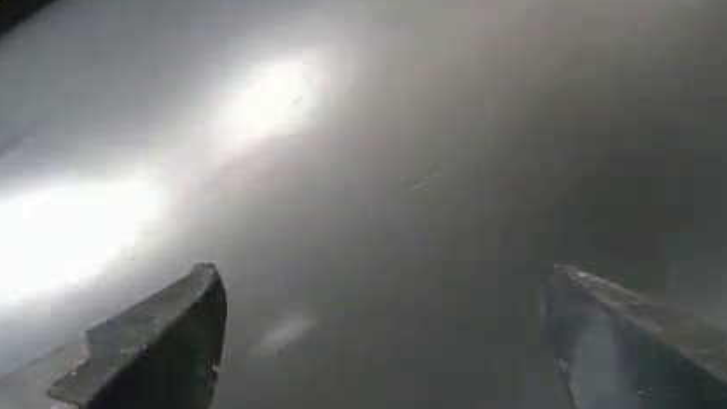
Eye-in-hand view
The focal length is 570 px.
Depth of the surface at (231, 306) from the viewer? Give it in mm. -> Maybe 189 millimeters.
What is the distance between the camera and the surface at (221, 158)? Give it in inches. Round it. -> About 9 inches from the camera.
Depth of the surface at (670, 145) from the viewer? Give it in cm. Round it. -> Somewhere near 17 centimeters.
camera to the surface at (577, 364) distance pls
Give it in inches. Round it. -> Around 4 inches.
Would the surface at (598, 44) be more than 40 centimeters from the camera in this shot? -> No
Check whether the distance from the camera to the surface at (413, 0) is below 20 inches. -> Yes
